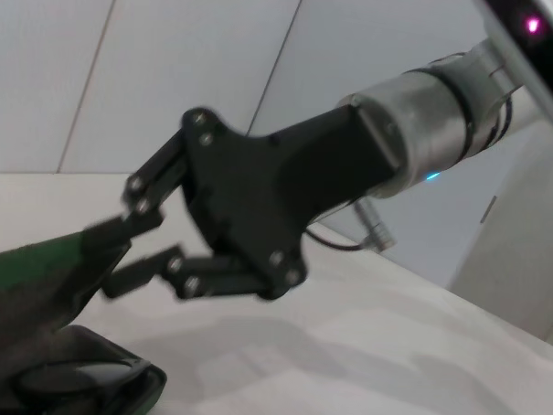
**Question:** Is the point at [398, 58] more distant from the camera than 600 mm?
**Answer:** yes

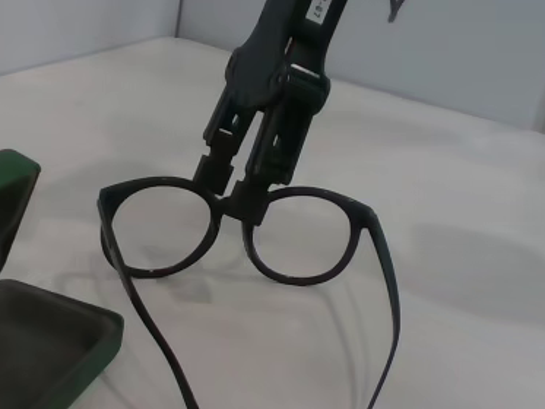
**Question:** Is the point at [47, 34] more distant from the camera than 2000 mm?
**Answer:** no

